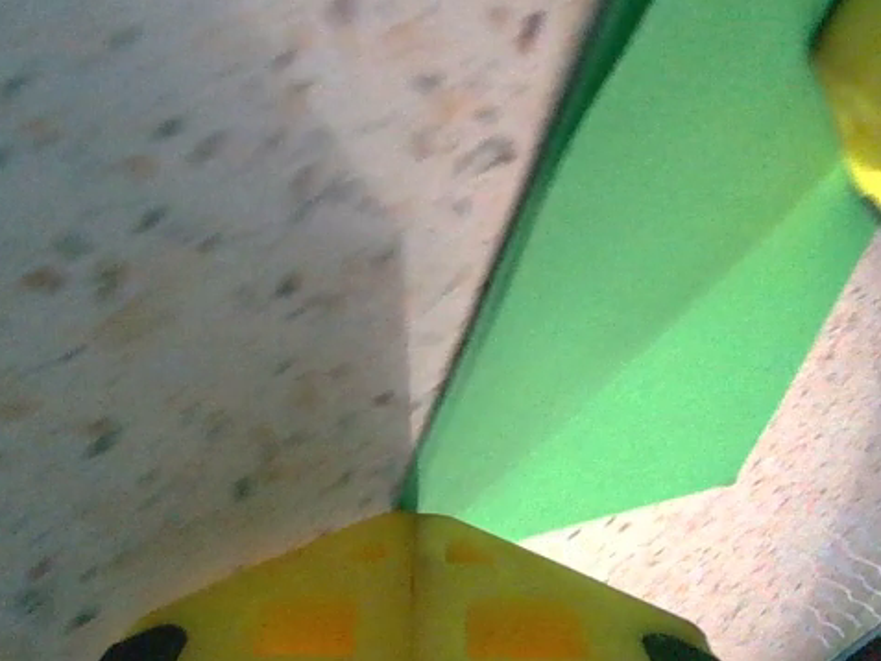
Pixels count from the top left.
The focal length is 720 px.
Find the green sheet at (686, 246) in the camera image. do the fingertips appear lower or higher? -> lower
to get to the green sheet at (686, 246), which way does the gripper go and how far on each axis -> 0.038 meters to the right, 0.033 meters up, 0.025 meters forward
